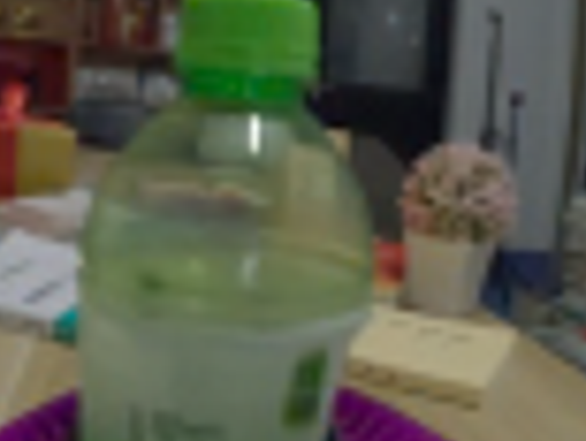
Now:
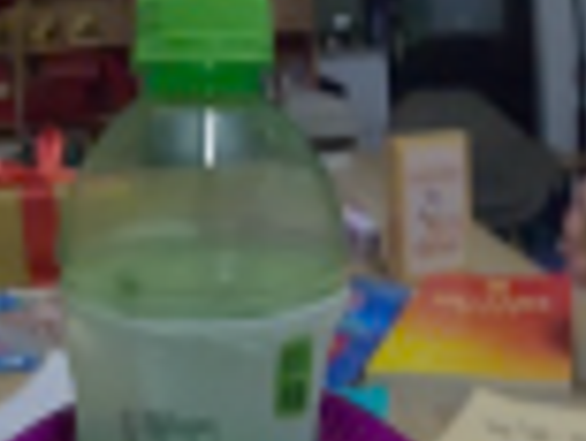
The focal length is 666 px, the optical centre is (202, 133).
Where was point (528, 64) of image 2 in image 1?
[436, 124]
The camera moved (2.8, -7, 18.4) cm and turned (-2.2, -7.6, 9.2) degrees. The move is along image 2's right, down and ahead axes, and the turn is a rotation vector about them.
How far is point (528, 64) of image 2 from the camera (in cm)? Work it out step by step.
Match in image 1: (436, 124)
Lens distortion: too large to triangulate
Depth by eye ≈ 326.9 cm
